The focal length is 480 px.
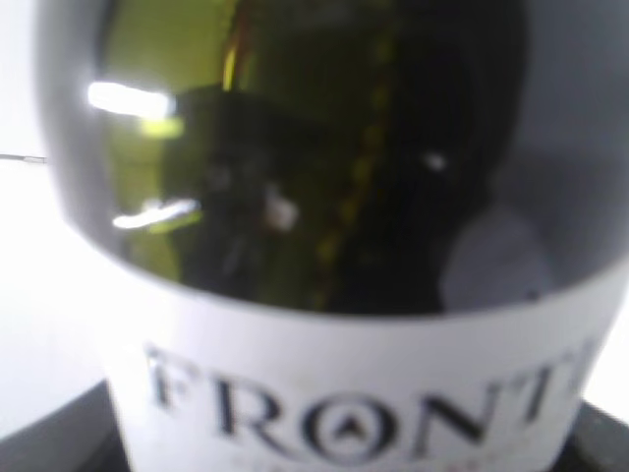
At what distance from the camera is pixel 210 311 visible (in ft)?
0.142

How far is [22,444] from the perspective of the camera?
66 mm

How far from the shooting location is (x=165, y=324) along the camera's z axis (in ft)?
0.147

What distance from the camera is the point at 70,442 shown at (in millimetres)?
66

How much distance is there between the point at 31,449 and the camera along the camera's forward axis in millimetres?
65

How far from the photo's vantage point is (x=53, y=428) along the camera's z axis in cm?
7.1
